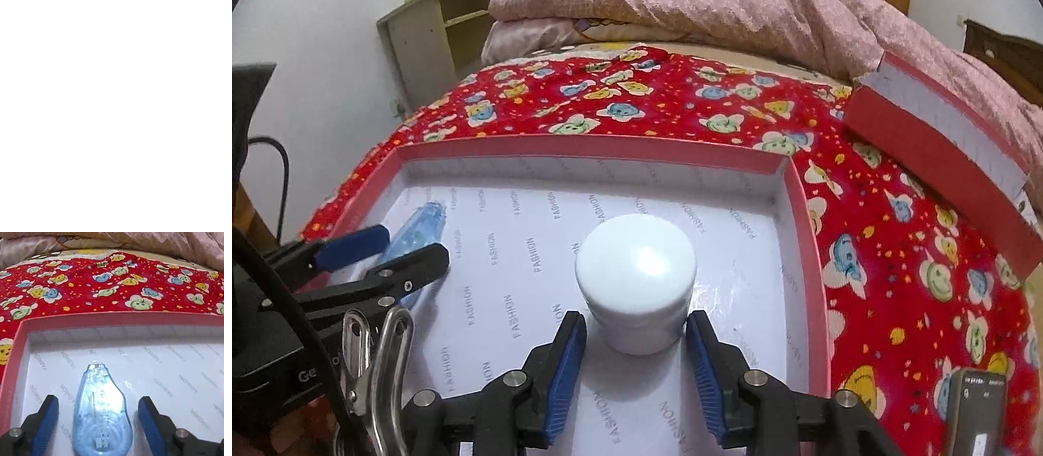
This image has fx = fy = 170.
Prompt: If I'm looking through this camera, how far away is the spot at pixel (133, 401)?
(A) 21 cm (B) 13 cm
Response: (B)

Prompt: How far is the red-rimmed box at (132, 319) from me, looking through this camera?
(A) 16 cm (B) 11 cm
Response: (A)

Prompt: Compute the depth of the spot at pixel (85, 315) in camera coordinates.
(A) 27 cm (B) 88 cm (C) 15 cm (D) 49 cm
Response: (C)

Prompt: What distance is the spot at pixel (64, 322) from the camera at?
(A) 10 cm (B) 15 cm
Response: (B)

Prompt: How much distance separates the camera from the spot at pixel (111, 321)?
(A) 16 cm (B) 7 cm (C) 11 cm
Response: (A)

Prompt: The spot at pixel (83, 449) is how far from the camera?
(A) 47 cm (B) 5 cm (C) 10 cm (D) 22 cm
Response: (C)

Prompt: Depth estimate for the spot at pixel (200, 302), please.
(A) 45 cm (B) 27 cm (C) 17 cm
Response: (B)

